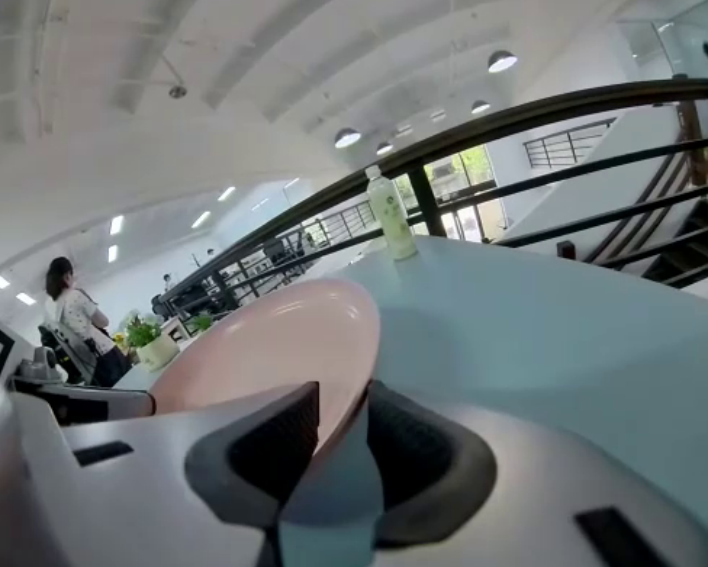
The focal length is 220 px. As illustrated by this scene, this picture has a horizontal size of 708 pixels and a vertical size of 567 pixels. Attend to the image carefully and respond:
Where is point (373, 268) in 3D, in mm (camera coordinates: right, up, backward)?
(47, 34, -521)

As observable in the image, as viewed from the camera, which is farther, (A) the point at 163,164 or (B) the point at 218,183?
(B) the point at 218,183

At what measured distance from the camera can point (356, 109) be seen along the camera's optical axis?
458.9 cm

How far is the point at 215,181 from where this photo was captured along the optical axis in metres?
2.878

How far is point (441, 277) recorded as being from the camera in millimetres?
333

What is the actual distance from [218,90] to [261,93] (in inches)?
33.41

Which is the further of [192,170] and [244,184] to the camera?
[244,184]

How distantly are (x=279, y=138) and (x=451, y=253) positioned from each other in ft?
17.255

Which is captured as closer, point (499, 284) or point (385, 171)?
point (499, 284)

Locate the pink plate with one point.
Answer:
[264, 361]

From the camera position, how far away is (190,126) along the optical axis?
245.9cm

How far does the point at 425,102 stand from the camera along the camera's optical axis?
4.595 m

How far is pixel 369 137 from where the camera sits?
18.916ft

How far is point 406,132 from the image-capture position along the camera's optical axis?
5484 millimetres

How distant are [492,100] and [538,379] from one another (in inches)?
291.14

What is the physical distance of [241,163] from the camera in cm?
332.0

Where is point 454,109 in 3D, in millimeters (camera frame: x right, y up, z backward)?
(2782, 4682, -4678)

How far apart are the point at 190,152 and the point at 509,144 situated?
780.7cm
